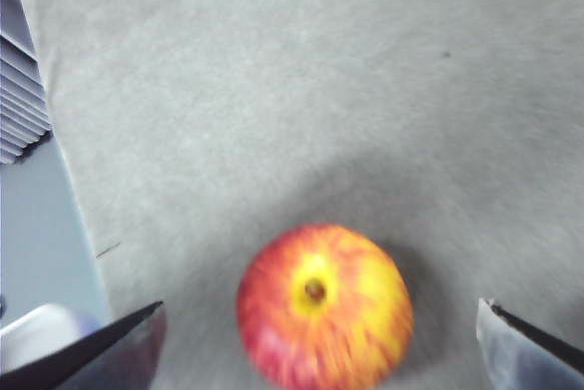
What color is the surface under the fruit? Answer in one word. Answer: Gray
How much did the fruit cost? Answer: Can't tell from the photo.
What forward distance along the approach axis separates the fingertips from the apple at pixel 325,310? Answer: About 0.035m
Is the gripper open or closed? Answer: The gripper is open.
